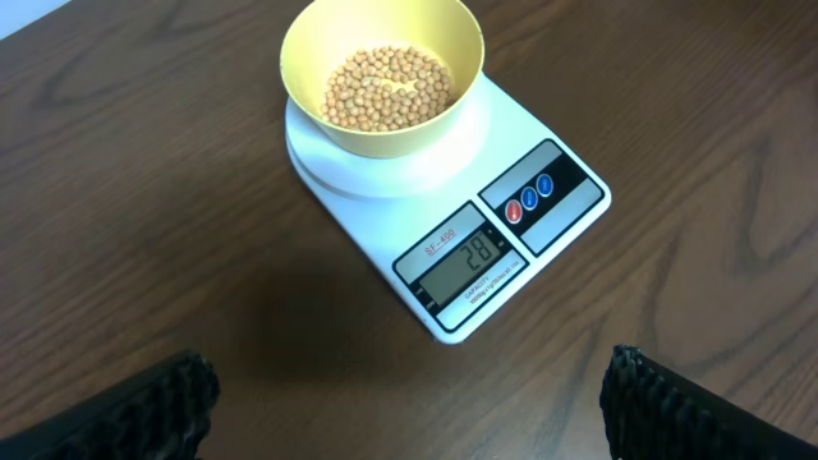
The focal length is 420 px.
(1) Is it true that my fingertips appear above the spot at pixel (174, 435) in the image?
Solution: Yes.
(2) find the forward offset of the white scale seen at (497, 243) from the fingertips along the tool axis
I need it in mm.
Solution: 161 millimetres.
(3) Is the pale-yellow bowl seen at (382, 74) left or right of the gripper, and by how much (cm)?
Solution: Something like 2.0 centimetres to the left.
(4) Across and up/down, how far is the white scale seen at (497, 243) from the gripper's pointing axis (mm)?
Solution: It's 54 millimetres to the right and 50 millimetres down in the gripper's frame.
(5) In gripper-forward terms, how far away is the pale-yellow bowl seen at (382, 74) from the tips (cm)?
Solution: 23.2 centimetres more.
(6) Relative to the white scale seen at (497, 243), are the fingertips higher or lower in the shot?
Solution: The fingertips are lower in the shot.
